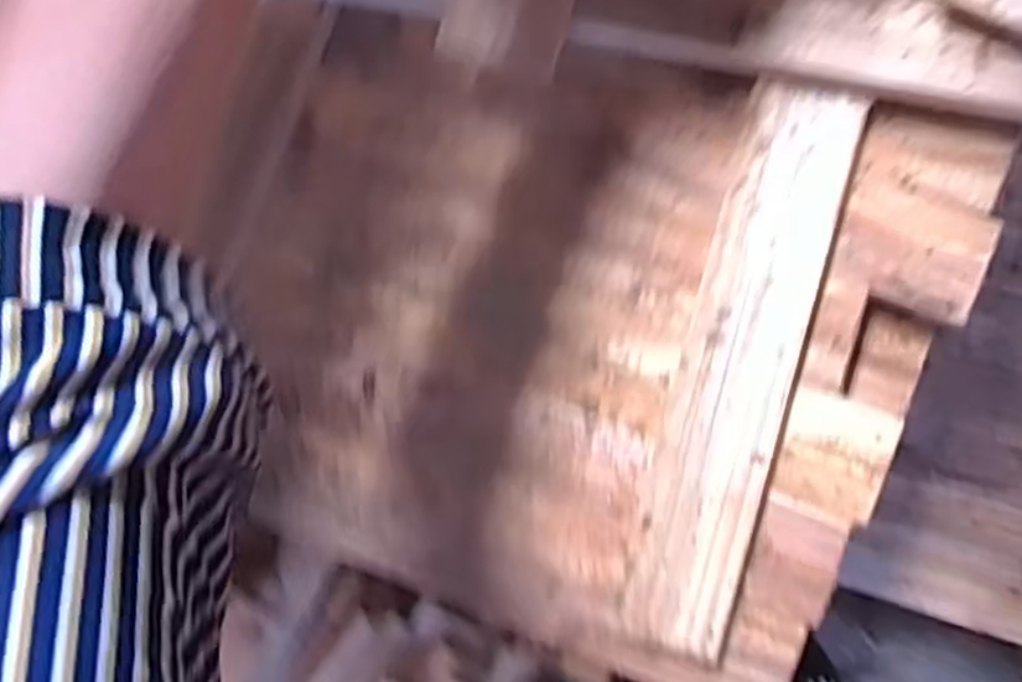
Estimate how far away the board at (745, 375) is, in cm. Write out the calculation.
Endpoints: (814, 91), (663, 648)
Actual size ≈ 31.6 cm
Size in pixels = √((814 − 663)² + (648 − 91)²) = 577 px
Focal length ≈ 920 px
Distance = focal length × actual size ÷ size in pixels = 920 × 31.6 ÷ 577 = 50.4 cm
